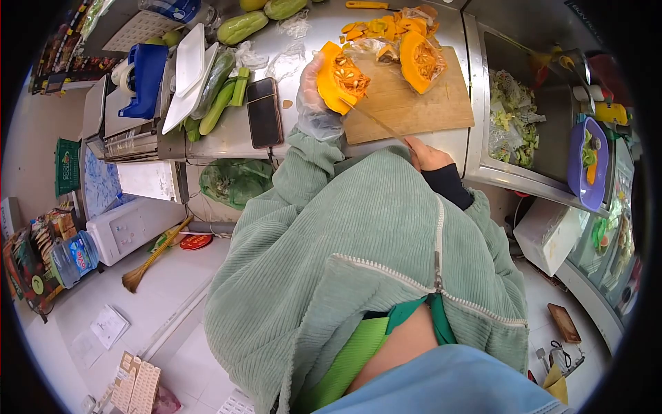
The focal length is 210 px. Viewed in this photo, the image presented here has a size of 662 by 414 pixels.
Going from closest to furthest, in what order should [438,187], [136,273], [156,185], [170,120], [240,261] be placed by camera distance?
[240,261] < [438,187] < [170,120] < [156,185] < [136,273]

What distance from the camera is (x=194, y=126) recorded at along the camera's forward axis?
43.8cm

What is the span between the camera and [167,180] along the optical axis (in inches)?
19.74

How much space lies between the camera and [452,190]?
29.4 centimetres

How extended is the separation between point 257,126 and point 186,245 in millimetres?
1384

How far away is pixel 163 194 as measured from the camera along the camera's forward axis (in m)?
0.521

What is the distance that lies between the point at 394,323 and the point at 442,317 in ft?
0.184

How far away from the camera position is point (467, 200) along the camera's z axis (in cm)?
29.5

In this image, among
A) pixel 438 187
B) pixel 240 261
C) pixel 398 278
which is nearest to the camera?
pixel 398 278

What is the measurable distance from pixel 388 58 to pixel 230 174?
46.74 inches

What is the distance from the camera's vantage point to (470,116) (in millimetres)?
356

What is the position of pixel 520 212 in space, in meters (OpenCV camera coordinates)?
(1.274, 0.022, 0.930)

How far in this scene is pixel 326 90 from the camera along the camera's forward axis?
0.278m

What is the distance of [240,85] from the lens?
409 mm

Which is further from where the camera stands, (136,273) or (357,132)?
(136,273)

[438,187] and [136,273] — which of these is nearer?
[438,187]

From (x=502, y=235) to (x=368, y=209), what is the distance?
27.9 centimetres

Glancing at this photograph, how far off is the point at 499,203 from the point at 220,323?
1.874 meters

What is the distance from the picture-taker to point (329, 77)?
0.275 meters

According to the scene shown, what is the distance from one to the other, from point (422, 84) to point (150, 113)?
26.33 inches

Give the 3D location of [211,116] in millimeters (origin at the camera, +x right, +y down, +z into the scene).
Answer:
(-281, -229, 435)

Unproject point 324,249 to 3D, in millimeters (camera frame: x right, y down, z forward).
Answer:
(-1, 40, 207)

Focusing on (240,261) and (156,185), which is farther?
(156,185)
